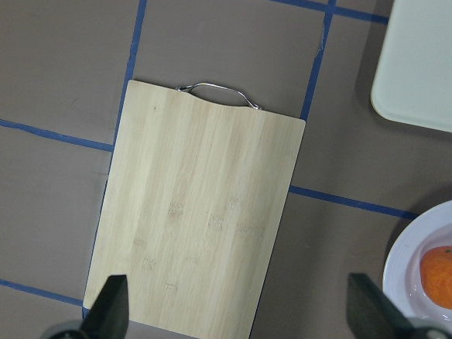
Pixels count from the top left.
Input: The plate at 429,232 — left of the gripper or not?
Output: no
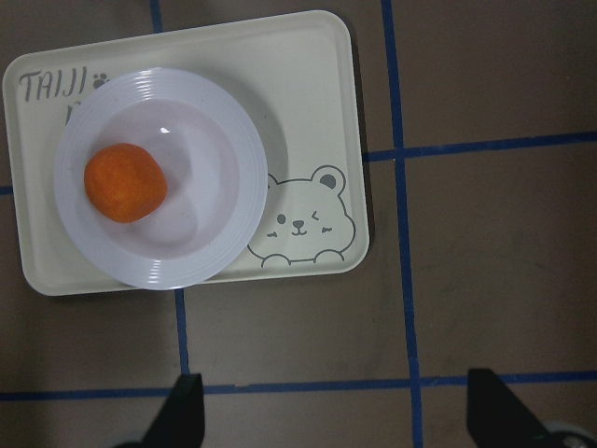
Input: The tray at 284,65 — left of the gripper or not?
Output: yes
